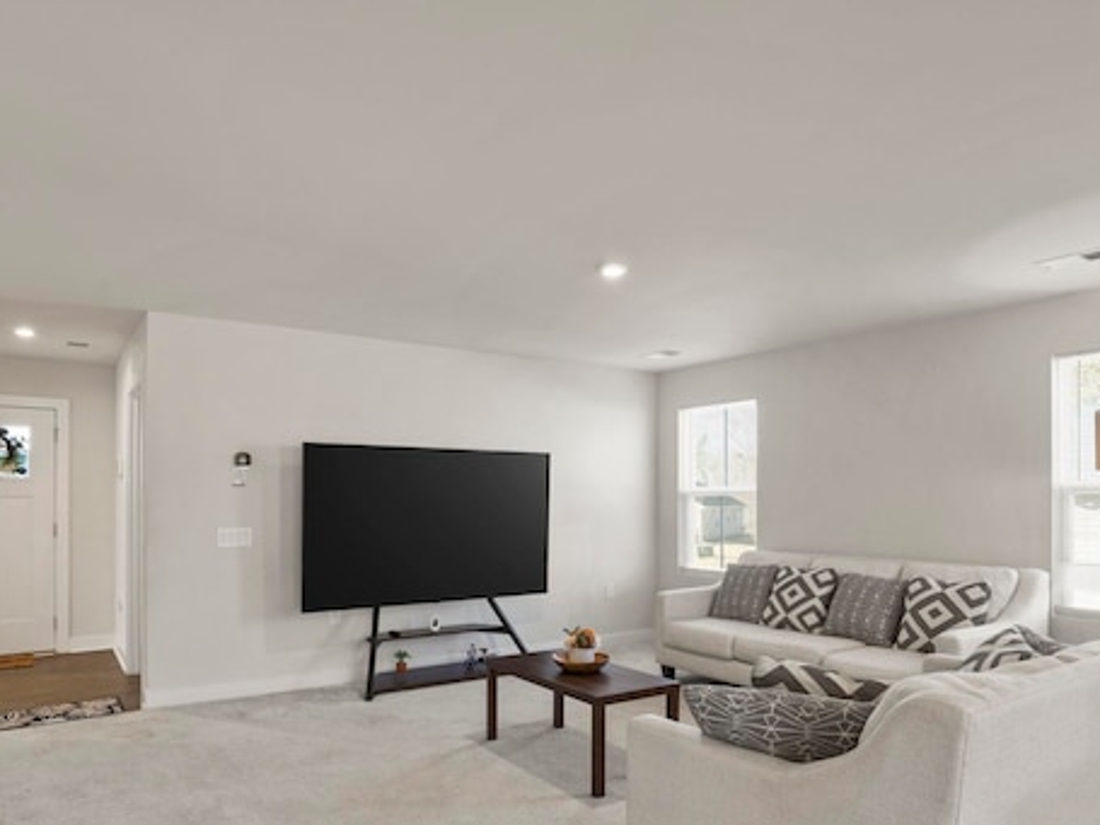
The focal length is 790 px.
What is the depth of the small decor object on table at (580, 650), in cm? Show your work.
Edge pixels: (551, 657), (609, 657)
True size: about 29.5 cm
Apparent size = 609 - 551 = 58 px
Distance from the camera = focal length * true size / apparent size = 790 * 29.5 / 58 = 401.8 cm
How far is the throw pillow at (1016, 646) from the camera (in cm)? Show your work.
Edge pixels: (958, 669), (1061, 645)
True size: about 31.6 cm
Apparent size = sqrt((1061 - 958)^2 + (669 - 645)^2) = 106 px
Distance from the camera = focal length * true size / apparent size = 790 * 31.6 / 106 = 235.5 cm
